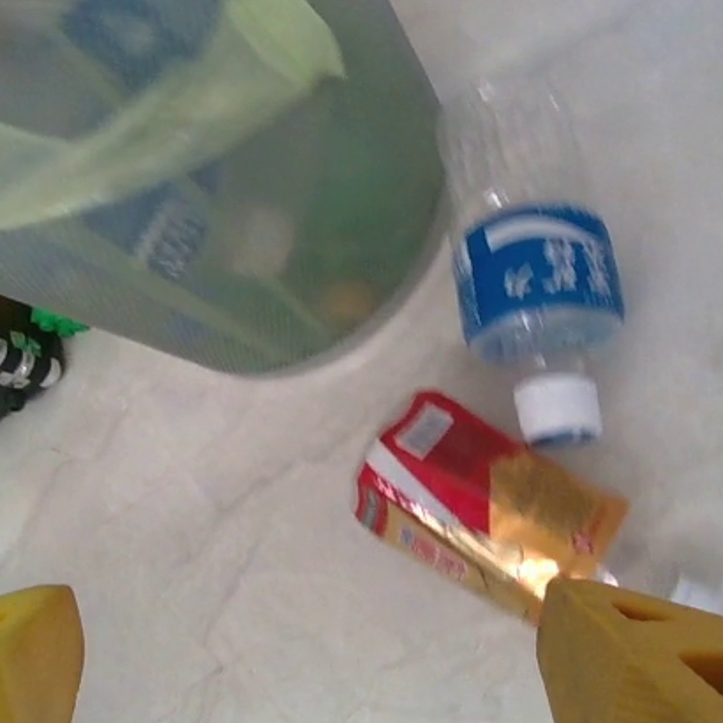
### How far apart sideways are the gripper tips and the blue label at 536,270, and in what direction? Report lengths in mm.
Right by 89 mm

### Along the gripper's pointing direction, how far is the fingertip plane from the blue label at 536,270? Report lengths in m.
About 0.183 m

